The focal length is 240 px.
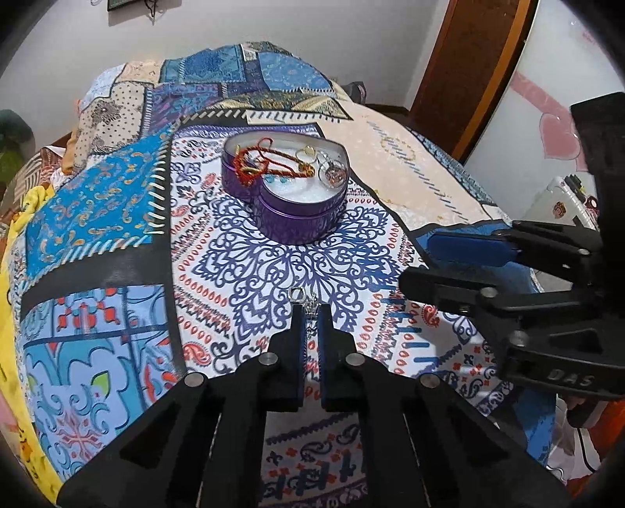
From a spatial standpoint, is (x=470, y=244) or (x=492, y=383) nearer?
(x=492, y=383)

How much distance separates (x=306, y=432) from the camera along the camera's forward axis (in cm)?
9.0

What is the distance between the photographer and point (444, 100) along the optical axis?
142.7cm

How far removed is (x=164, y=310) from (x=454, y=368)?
0.553 ft

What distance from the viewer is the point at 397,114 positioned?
188.3cm

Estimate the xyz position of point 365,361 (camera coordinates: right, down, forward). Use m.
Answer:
(0.019, 0.039, 0.078)

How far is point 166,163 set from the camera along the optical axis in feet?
0.590

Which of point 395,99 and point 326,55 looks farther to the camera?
point 395,99

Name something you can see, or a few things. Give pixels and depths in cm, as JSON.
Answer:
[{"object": "purple heart-shaped tin", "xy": [285, 192], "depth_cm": 13.8}]

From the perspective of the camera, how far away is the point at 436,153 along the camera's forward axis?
12.29 inches

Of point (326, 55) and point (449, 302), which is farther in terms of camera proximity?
point (326, 55)

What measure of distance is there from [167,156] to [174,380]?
0.190 m

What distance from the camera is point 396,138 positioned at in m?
0.304

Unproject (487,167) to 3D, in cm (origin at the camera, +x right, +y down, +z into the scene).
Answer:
(86.3, -41.8, 90.6)

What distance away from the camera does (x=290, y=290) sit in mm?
137

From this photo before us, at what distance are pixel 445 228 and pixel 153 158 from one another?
0.931 ft

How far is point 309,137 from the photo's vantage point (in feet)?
0.631

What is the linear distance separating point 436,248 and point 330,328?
3.53 inches
